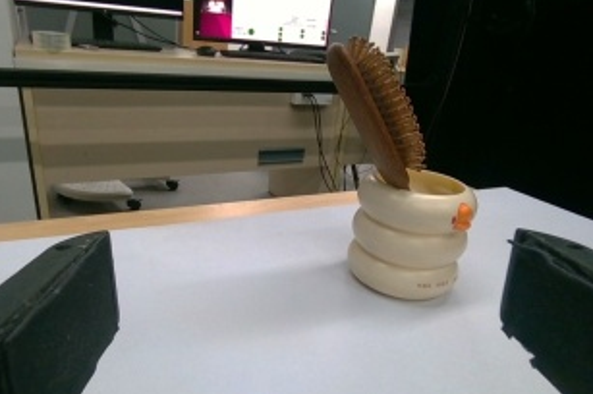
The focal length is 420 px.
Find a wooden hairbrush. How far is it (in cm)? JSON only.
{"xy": [369, 89], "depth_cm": 31.7}
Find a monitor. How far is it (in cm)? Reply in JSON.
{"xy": [267, 20], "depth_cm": 176.9}
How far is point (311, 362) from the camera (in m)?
0.29
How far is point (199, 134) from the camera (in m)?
1.54
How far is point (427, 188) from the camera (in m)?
0.40
